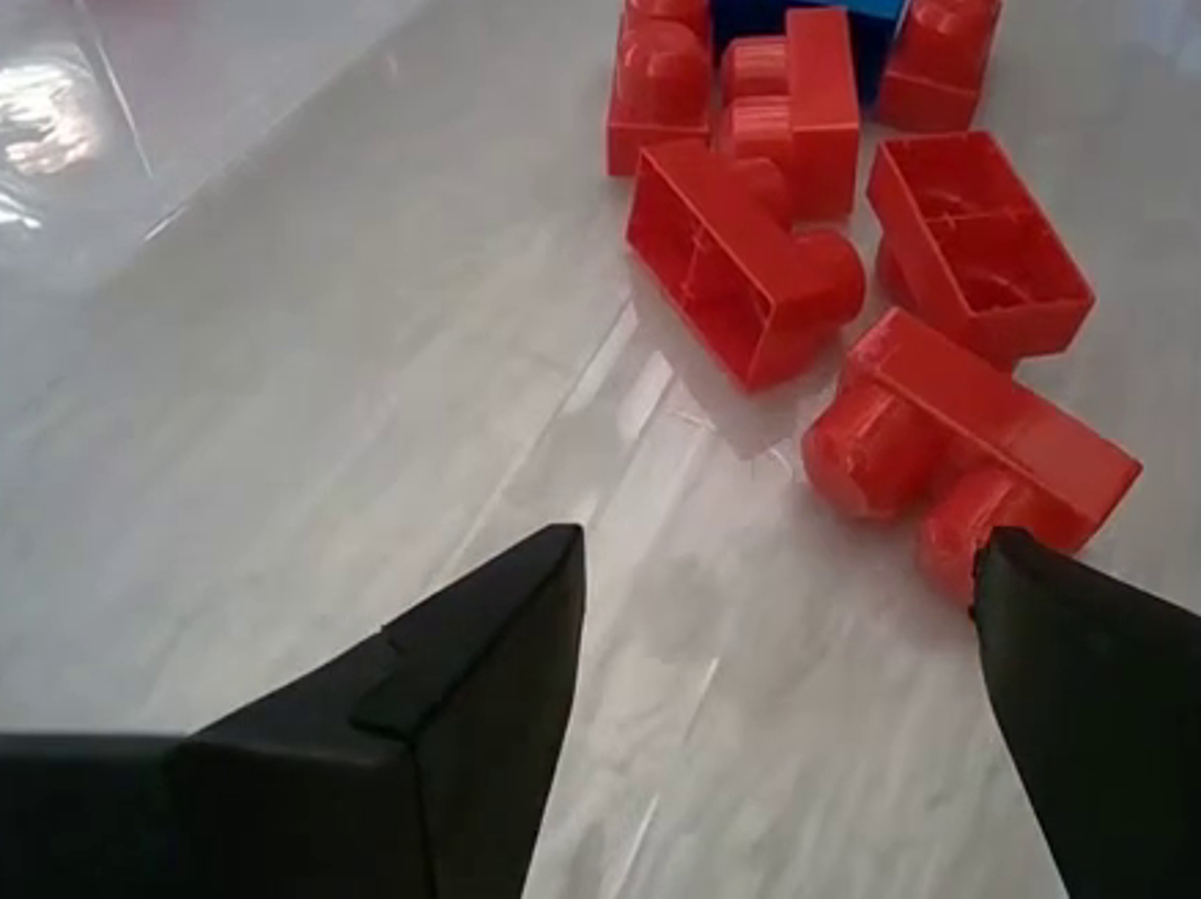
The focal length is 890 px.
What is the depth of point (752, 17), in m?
0.289
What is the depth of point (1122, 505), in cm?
21.4
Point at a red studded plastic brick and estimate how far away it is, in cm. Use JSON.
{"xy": [974, 267], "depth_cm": 21.0}
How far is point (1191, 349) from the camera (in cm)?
24.6
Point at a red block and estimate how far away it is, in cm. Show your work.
Location: (930, 431)
Edge pixels: (839, 391), (1076, 549)
Span in pixels = √((1076 - 839)² + (549 - 391)²) = 285 px
Real span ≈ 5.8 cm
Distance = focal length × real span / span in pixels = 890 × 5.8 / 285 = 18.1 cm
